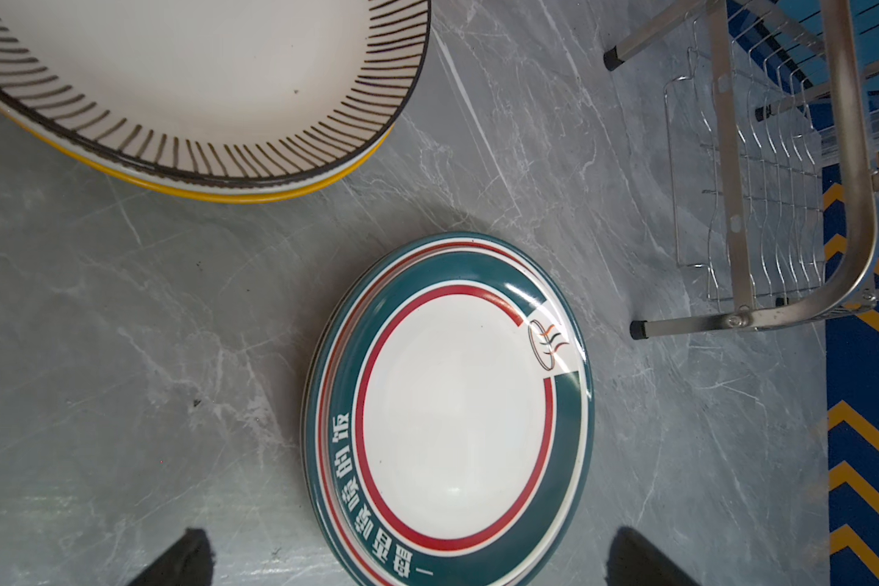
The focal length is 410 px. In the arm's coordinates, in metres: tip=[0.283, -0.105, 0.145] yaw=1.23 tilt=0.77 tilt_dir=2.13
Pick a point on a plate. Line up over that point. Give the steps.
Plate: at (449, 413)
Where the gripper would land: (282, 451)
Error right in the image ≈ 0.093 m
Error up in the image ≈ 0.014 m
Image right, in the arm's axes = (cos(yaw), sin(yaw)) = (cos(1.23), sin(1.23)) = (0.334, 0.942)
Image up, in the arm's axes = (-sin(yaw), cos(yaw)) = (-0.942, 0.334)
Move = error right · image right + error up · image up = 0.093 · (0.334, 0.942) + 0.014 · (-0.942, 0.334) = (0.018, 0.092) m
Goal = tip + move = (0.283, -0.105) + (0.018, 0.092) = (0.301, -0.013) m
Length of the move = √(0.018² + 0.092²) = 0.094 m
Lined up already (within 0.02 m)? 0.094 ≥ 0.02, so no
